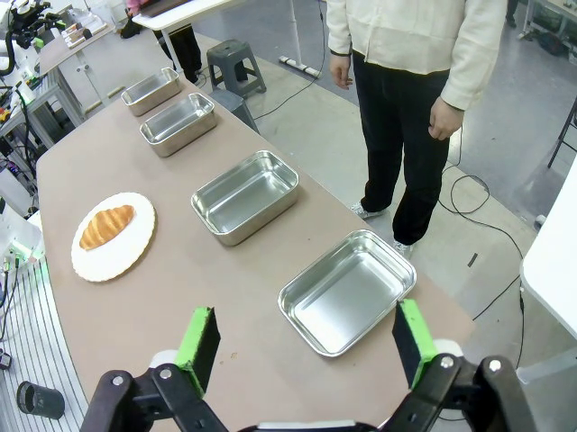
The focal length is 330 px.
Prompt: Tell me how far into the scene point column 96, row 63 sits, measured from the camera.
Response: 346.7 centimeters

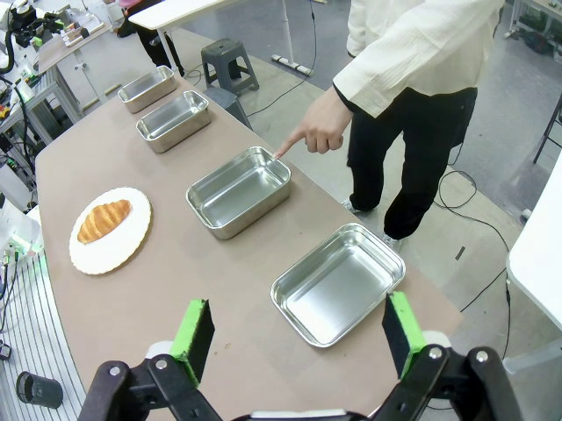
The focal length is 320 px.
Prompt: Tell me how far into the scene point column 201, row 186 sits, measured from the camera.
Response: 60.3 centimeters

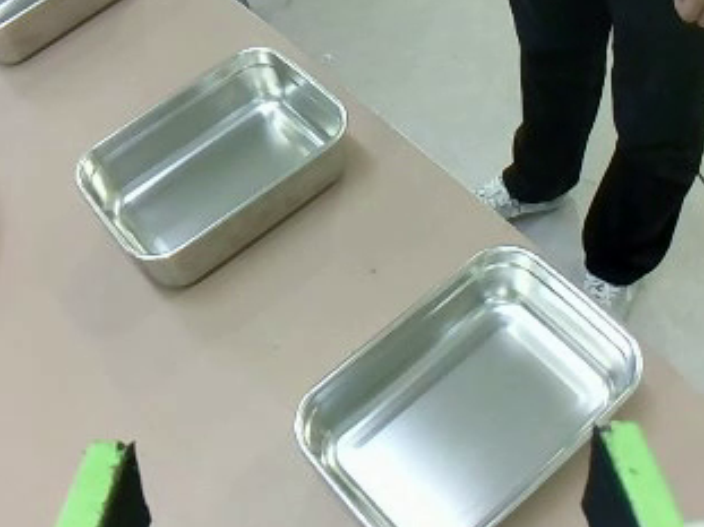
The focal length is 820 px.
Prompt: Tell me how far into the scene point column 41, row 417 sits, measured from the camera.
Response: 53.3 centimeters

